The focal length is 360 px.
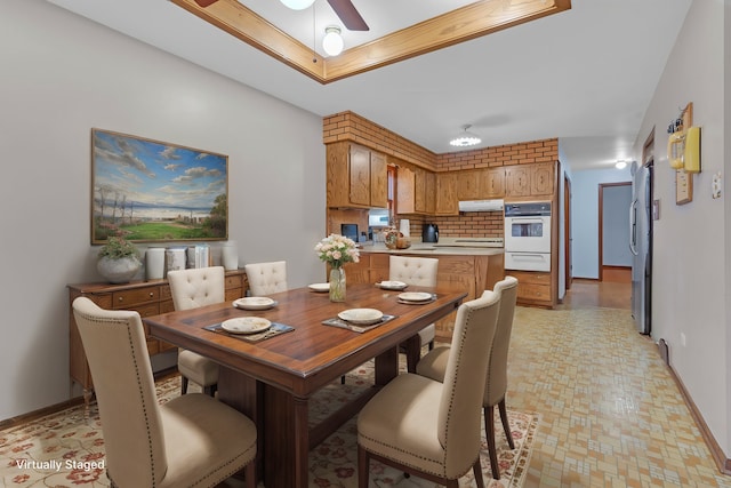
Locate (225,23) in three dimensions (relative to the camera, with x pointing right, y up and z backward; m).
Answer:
(-0.96, 1.51, -2.45)

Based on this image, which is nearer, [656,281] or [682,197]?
[682,197]

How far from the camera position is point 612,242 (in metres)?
8.25

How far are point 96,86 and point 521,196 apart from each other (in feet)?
17.5

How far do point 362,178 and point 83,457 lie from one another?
359 centimetres

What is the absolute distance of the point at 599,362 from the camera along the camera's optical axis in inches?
125

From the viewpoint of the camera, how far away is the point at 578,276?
815 cm

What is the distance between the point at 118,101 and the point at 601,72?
394cm

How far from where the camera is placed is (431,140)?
17.8 ft

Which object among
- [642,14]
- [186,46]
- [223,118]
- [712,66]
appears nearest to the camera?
[712,66]

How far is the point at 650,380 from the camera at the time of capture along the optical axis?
2785 mm

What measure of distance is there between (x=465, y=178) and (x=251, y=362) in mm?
5597

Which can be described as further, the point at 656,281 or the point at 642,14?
the point at 656,281

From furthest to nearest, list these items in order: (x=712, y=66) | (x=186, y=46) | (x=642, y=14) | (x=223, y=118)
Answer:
(x=223, y=118)
(x=186, y=46)
(x=642, y=14)
(x=712, y=66)

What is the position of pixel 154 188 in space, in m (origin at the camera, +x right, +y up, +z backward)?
(-1.66, 0.44, -2.81)

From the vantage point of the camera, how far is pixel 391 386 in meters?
1.62

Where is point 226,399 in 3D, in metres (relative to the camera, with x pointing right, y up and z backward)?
(-0.65, -0.72, -1.66)

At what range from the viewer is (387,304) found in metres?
2.10

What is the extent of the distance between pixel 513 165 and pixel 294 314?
4942mm

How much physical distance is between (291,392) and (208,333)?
0.57m

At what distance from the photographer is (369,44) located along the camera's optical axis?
118 inches

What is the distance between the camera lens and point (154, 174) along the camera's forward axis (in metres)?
2.80

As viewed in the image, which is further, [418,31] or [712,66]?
[418,31]
